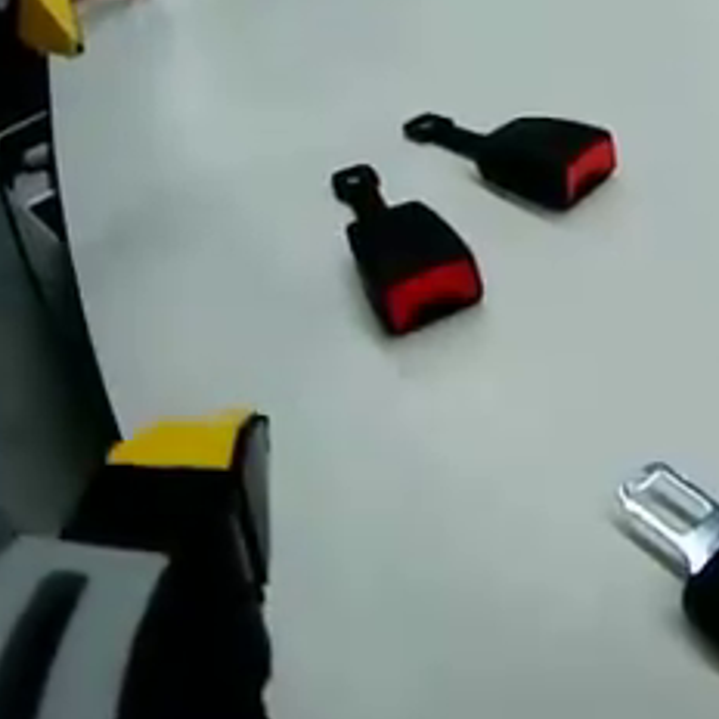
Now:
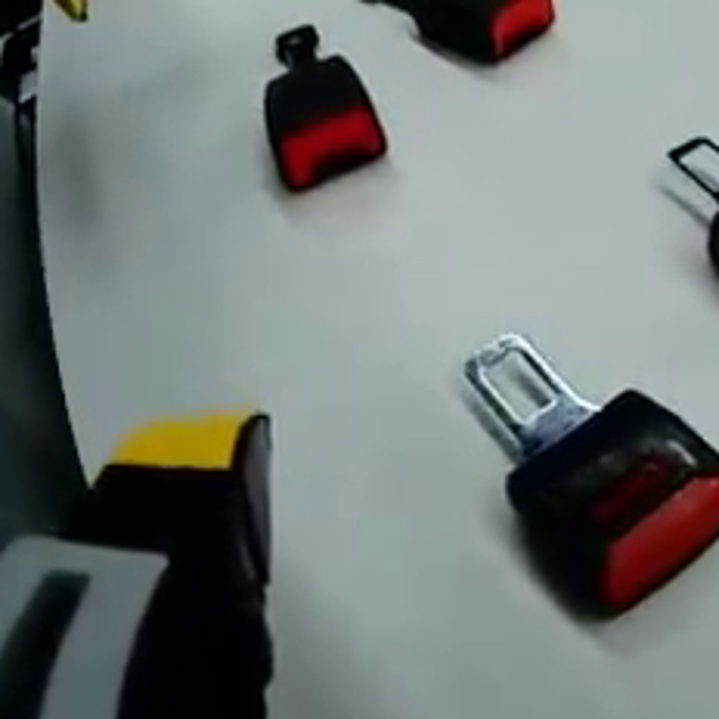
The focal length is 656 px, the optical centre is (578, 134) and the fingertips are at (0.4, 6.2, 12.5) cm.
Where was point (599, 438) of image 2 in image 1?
out of view
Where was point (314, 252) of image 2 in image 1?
[429, 396]
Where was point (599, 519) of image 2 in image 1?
out of view
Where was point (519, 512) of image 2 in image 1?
[691, 611]
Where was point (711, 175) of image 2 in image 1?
out of view
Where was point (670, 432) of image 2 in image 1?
out of view
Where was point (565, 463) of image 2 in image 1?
out of view
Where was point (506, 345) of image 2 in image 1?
[651, 471]
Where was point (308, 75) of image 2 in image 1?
[388, 221]
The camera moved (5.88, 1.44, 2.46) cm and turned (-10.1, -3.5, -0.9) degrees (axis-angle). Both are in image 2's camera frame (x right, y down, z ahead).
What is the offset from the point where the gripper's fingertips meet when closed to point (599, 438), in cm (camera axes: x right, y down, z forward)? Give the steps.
Match in image 1: out of view, so can't triangulate
Depth: about 15.2 cm
Right of the camera: about 0.5 cm
Down from the camera: about 7.6 cm
From the fingertips = (right, down, depth) - fingertips = (0.5, 7.6, 15.2) - (0.4, 6.2, 12.5) = (0.1, 1.4, 2.7) cm
Between the fingers? no
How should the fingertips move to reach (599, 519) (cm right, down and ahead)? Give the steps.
Match in image 1: out of view, so can't triangulate
Depth: about 13.4 cm
Right of the camera: about 0.5 cm
Down from the camera: about 9.0 cm
From the fingertips = (right, down, depth) - fingertips = (0.5, 9.0, 13.4) - (0.4, 6.2, 12.5) = (0.1, 2.8, 0.9) cm
Between the fingers? no
